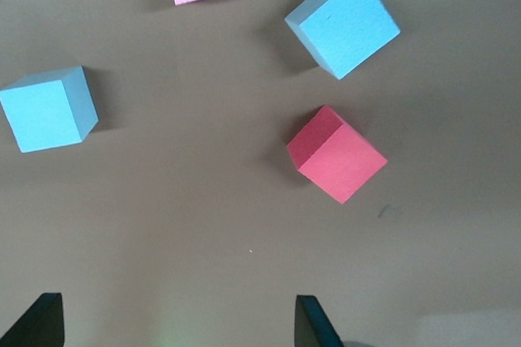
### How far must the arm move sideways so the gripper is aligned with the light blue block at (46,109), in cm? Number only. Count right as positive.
-12.9

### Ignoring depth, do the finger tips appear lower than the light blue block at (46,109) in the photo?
yes

